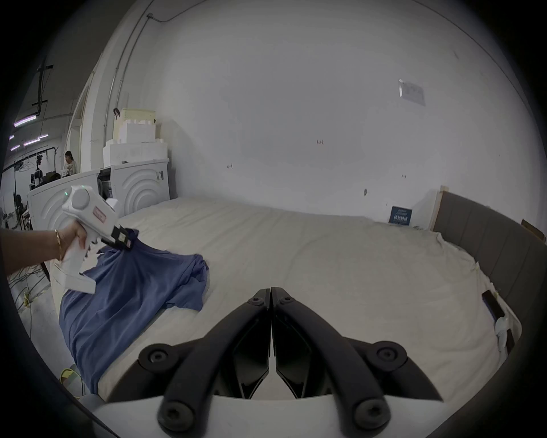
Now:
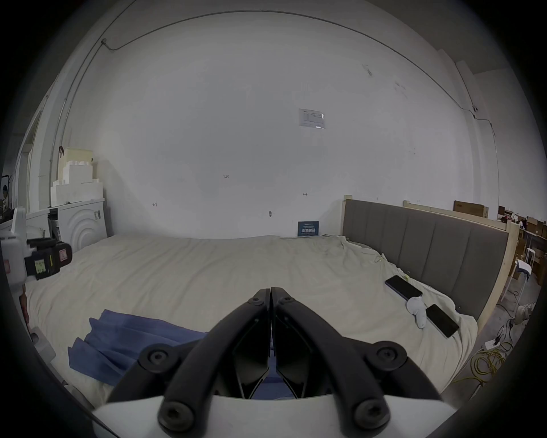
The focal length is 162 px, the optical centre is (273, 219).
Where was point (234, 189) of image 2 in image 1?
[328, 158]
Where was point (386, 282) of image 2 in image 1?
[482, 296]
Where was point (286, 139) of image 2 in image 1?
[387, 110]
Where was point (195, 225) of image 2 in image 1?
[276, 194]
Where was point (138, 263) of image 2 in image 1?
[209, 232]
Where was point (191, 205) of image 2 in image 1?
[275, 171]
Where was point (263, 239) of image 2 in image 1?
[356, 221]
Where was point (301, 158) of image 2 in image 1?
[403, 134]
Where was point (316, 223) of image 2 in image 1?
[409, 212]
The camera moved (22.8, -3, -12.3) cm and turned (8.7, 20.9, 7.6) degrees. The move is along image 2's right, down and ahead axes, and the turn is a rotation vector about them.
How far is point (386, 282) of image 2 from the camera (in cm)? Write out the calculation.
Same point in image 1: (482, 296)
Lens distortion: too large to triangulate
Depth by eye ~ 51.8 cm
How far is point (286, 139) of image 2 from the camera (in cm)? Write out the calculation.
Same point in image 1: (387, 110)
Lens distortion: too large to triangulate
Depth by eye ~ 114.9 cm
